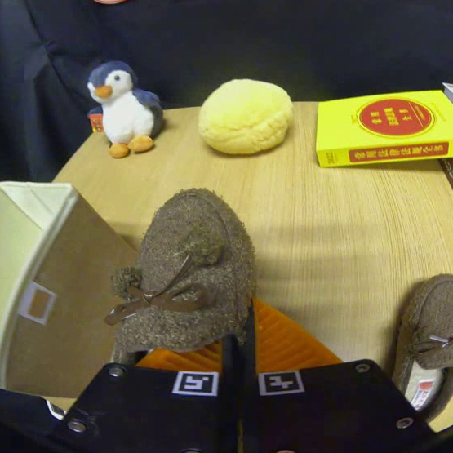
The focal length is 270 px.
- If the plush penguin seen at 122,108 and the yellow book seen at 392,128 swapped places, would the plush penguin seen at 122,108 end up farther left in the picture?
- No.
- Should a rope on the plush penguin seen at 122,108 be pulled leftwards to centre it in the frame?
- No.
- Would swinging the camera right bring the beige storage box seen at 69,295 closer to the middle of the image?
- No.
